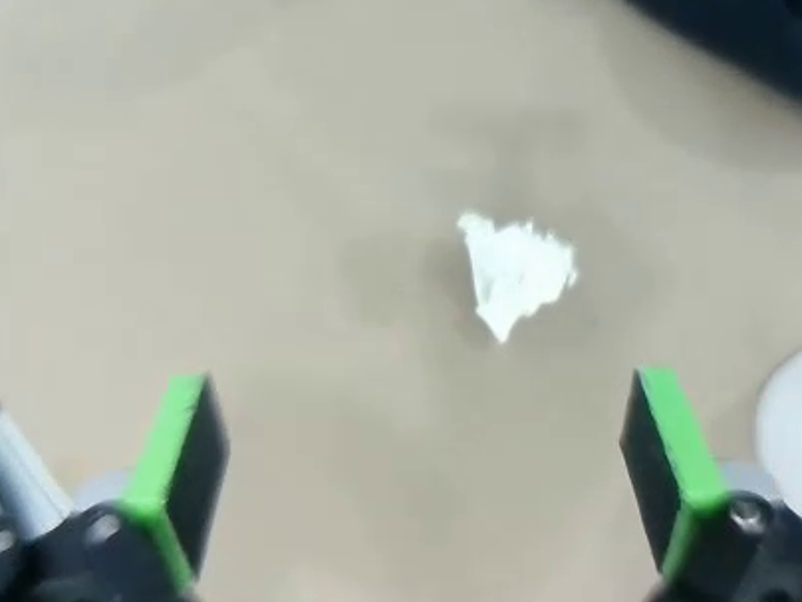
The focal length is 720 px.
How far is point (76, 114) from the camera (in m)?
0.45
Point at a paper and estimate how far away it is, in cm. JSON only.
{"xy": [523, 269], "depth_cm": 44.3}
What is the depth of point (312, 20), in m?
0.45
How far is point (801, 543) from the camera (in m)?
0.09
